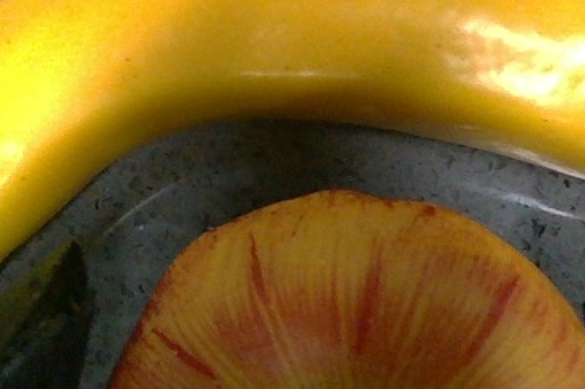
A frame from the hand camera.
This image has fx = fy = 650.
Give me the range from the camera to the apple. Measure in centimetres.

6.9

